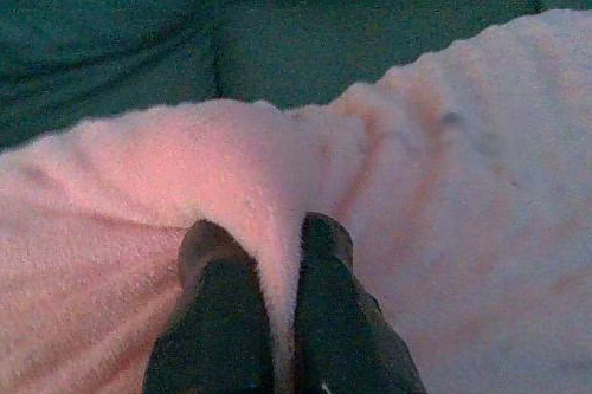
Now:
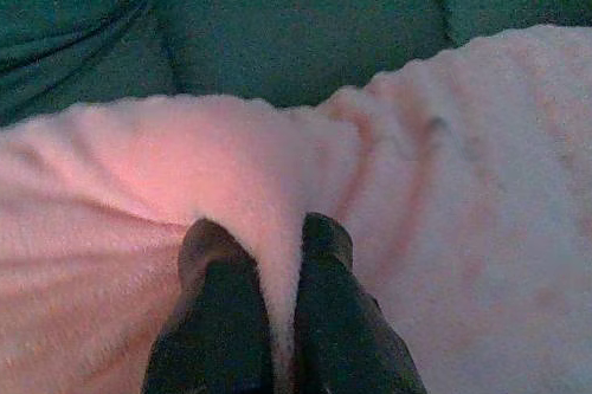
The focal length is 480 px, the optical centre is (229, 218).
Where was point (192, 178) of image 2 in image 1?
moved
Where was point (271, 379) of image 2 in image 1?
on the gripper
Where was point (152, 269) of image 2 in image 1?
moved
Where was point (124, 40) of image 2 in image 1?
[169, 55]
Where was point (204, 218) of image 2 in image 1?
moved
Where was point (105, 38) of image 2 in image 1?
[151, 50]
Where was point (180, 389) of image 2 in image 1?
on the gripper
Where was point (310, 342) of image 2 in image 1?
on the gripper
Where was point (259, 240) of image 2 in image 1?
moved
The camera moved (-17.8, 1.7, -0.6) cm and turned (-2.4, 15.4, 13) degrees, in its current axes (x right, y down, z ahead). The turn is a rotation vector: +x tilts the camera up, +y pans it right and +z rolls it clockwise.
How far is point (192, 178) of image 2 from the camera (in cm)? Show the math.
Match in image 1: it moved, so can't triangulate
Estimated depth ≈ 9.7 cm
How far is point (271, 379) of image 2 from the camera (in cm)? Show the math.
Match in image 1: it moves with the camera, so can't triangulate
Estimated depth ≈ 6.2 cm
